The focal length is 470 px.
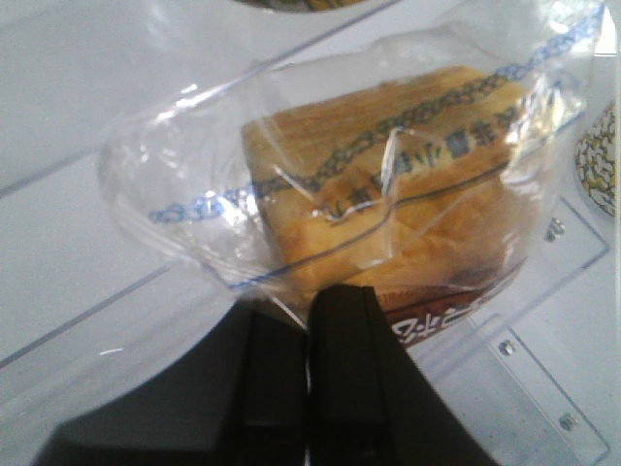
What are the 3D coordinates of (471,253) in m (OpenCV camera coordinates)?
(0.052, 0.014, 0.156)

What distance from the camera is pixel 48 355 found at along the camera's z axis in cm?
25.8

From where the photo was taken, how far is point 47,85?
33.7 centimetres

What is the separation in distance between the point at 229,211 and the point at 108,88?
23.8cm

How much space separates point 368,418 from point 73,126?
316 millimetres

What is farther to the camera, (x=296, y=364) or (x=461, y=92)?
(x=461, y=92)

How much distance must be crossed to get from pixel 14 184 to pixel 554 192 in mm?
351

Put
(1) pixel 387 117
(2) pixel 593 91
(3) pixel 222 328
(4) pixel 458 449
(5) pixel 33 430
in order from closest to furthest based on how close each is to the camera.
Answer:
(4) pixel 458 449, (3) pixel 222 328, (1) pixel 387 117, (5) pixel 33 430, (2) pixel 593 91

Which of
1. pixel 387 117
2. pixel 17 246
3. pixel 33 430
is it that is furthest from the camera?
pixel 17 246

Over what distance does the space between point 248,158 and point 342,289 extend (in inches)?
2.81

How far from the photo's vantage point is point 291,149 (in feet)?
0.520

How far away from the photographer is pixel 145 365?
258 mm

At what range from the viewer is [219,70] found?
13.85 inches

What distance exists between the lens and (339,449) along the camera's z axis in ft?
0.237

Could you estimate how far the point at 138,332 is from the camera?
10.46 inches

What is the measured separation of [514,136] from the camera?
0.633 ft

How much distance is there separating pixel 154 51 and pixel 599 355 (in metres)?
0.357

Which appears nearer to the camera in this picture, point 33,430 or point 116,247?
point 33,430

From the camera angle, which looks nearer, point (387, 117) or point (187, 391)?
point (187, 391)

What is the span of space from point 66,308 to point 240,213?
180 millimetres

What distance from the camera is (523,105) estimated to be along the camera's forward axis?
0.207 metres

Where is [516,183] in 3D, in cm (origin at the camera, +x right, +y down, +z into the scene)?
(8.0, -1.1, 18.7)

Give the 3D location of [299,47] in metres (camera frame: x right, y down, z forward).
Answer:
(-0.009, -0.126, 0.366)
